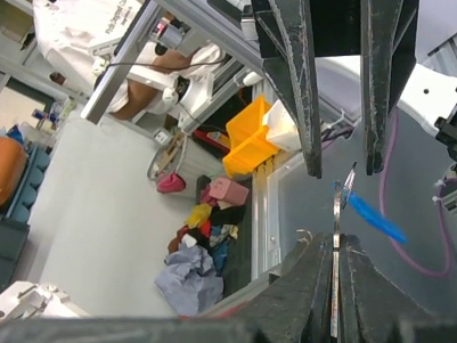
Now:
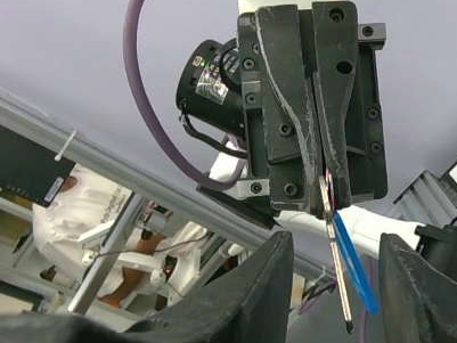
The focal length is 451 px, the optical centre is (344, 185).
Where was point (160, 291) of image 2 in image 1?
[171, 111]
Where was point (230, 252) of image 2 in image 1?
[245, 81]
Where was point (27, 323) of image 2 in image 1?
on the gripper
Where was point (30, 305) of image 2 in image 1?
[42, 106]
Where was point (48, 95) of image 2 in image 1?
out of view
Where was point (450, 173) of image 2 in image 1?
out of view
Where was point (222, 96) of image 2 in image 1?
out of view
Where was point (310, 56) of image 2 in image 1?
moved
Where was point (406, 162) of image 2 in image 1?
[450, 8]
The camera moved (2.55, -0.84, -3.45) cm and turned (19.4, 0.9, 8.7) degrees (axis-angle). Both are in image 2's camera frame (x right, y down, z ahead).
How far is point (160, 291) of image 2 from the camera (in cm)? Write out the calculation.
Match in image 1: (171, 111)
Lens distortion: small
Corrected for the turn = (171, 111) rotated by (-19.4, -0.9, -8.7) degrees = (163, 293)
Disparity in x = 163 - 160 = 3 px, too small to triangulate
Depth ≈ 149.2 cm
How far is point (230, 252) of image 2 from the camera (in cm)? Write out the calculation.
Match in image 1: (245, 81)
Lens distortion: small
Corrected for the turn = (245, 81) rotated by (-19.4, -0.9, -8.7) degrees = (236, 252)
Disparity in x = 236 - 230 = 6 px, too small to triangulate
Depth ≈ 134.0 cm
